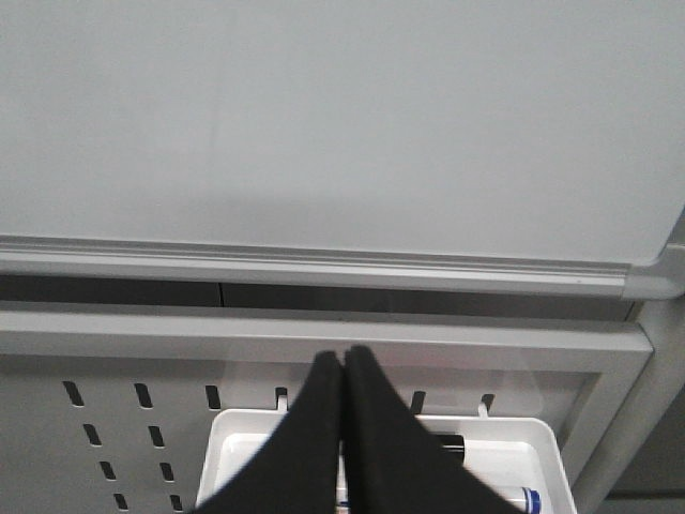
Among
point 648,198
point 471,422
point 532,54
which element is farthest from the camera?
point 471,422

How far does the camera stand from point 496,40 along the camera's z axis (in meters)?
0.224

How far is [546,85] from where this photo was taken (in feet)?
0.773

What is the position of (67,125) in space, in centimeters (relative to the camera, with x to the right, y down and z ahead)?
(-12.8, -5.5, 24.3)

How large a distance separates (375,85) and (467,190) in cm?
7.5

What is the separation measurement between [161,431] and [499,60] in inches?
12.70

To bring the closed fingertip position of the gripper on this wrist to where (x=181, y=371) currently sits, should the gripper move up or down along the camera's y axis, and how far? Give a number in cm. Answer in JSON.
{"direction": "down", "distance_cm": 4.7}

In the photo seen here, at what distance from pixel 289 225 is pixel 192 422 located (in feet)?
0.573

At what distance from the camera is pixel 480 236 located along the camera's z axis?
0.959 ft

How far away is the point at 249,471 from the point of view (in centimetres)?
7.0

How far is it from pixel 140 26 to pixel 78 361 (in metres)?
0.209

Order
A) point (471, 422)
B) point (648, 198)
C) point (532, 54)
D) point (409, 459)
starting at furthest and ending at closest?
point (471, 422), point (648, 198), point (532, 54), point (409, 459)

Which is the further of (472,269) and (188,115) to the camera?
(472,269)

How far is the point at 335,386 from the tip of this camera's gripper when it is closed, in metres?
0.024

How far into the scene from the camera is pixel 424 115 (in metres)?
0.245

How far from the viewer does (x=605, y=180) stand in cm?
26.7

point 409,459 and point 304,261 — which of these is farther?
point 304,261

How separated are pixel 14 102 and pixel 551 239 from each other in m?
0.276

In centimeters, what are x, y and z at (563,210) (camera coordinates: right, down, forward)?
(11.5, -1.9, 28.0)

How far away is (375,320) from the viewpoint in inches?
12.19

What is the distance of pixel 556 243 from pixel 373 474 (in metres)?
0.257

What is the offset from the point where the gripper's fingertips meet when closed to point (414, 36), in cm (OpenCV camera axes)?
(2.8, -12.0, 10.5)

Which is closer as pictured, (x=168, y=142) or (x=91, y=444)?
(x=168, y=142)

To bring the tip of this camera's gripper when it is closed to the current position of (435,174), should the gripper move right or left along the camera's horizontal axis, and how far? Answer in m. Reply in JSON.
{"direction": "right", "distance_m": 0.044}

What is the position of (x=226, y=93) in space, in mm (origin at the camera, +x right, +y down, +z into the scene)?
(-54, -68, 235)

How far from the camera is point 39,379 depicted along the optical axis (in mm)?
335

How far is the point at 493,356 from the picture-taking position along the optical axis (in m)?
0.318
